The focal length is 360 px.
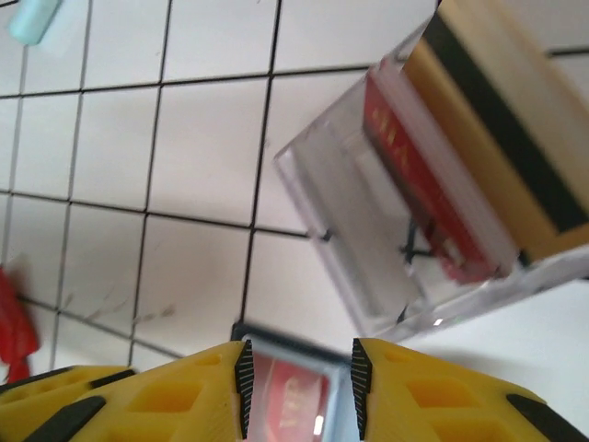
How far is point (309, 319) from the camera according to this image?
0.22 m

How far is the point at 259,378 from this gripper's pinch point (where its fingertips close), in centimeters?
14.4

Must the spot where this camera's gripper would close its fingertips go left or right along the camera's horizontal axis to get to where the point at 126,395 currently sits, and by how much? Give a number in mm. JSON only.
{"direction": "left", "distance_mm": 32}

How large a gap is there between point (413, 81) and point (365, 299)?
0.377 feet

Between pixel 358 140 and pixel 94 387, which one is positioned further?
pixel 358 140

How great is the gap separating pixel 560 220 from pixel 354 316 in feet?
0.38

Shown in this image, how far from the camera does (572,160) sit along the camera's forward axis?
107 mm

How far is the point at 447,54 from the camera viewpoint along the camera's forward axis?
0.13 meters

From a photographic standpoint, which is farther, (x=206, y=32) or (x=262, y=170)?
(x=206, y=32)

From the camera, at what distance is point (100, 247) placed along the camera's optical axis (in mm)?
306

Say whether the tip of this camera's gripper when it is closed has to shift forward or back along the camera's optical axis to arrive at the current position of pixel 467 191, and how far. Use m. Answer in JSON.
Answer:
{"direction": "forward", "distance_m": 0.028}

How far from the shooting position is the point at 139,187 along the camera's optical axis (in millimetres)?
287

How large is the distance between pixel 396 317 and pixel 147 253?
0.19 metres

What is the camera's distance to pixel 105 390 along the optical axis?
0.218ft

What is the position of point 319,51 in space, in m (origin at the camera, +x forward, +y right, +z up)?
(0.220, 0.016, 0.106)

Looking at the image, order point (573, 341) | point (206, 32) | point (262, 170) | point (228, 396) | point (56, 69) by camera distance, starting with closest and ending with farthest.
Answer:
point (228, 396) → point (573, 341) → point (262, 170) → point (206, 32) → point (56, 69)

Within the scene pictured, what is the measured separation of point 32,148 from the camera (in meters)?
0.36

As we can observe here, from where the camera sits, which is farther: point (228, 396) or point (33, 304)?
point (33, 304)

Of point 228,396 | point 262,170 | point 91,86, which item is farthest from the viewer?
point 91,86

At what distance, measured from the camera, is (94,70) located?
0.32 metres

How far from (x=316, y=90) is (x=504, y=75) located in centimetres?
12.3

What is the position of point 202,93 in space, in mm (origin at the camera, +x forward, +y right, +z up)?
(261, -67, 95)

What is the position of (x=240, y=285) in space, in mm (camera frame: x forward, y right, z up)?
(240, -35, -40)

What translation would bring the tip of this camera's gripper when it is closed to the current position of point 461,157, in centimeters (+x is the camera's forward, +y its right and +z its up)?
(3.9, 5.9, 5.9)

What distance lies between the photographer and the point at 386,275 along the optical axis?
19.7cm

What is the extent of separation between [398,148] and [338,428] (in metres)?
0.15

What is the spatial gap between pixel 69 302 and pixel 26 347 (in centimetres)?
7.3
